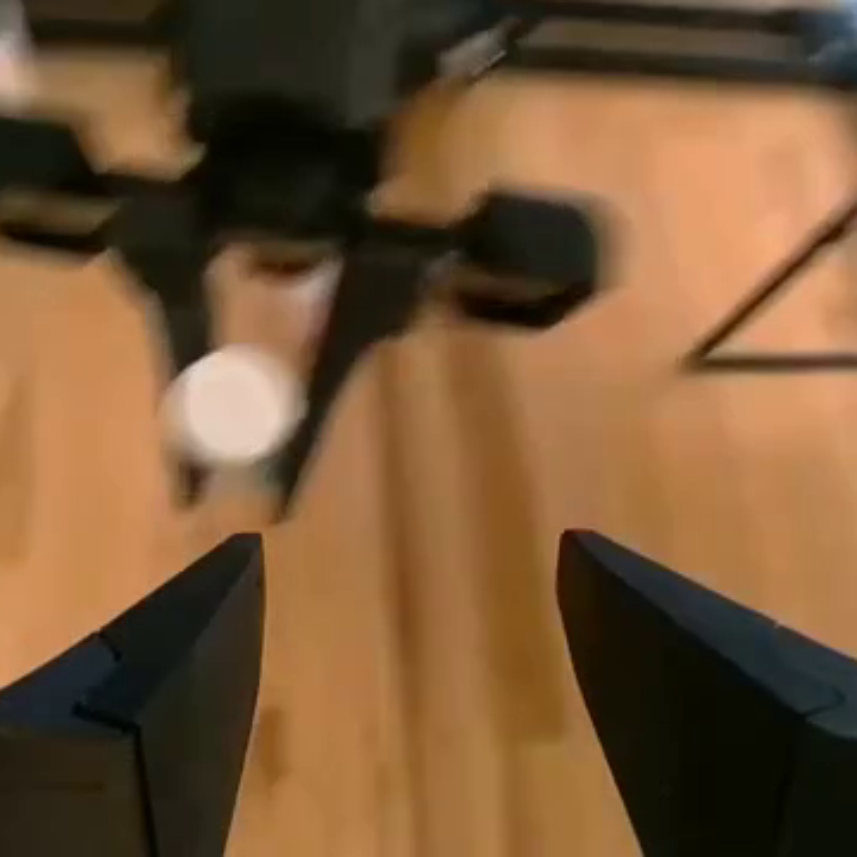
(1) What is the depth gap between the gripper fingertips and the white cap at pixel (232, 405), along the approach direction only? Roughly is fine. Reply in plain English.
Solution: The axial distance from the jaws to the white cap at pixel (232, 405) is 72 mm.
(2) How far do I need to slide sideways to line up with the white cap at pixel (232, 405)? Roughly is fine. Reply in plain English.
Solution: Lining my fingers up with the white cap at pixel (232, 405) takes a sideways move of 38 mm to the left.
